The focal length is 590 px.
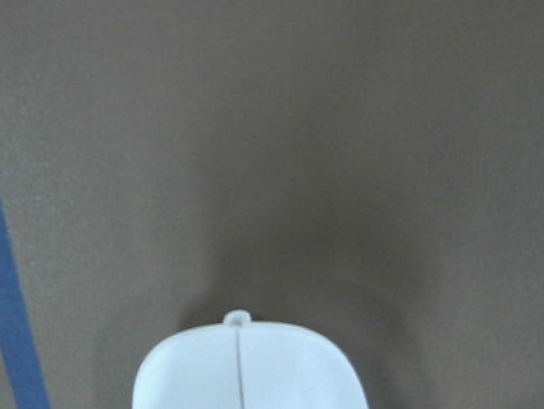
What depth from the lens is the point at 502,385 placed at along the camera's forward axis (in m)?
0.155

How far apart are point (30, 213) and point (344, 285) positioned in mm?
78

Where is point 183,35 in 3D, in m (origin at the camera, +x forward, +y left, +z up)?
(0.120, 0.018, 0.035)

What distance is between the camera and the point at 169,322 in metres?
0.152

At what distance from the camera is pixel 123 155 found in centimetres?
13.3

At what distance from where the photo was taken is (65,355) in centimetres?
15.8

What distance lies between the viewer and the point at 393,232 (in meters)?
0.138

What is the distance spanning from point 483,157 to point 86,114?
8.6 cm

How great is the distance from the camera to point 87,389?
0.163 metres

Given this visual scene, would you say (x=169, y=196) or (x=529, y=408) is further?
(x=529, y=408)

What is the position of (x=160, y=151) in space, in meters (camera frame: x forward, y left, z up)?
(0.132, 0.025, 0.012)

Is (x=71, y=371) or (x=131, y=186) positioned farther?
(x=71, y=371)

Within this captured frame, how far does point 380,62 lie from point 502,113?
0.027m

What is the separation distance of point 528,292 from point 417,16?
0.070 meters

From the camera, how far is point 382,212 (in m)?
0.136

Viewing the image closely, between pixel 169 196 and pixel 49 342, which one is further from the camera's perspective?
pixel 49 342

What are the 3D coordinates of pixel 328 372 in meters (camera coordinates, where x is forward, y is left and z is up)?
(0.136, -0.013, -0.038)

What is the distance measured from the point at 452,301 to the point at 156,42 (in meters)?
0.090

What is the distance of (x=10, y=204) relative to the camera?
0.458ft

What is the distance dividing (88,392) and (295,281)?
69 millimetres

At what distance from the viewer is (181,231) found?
140mm
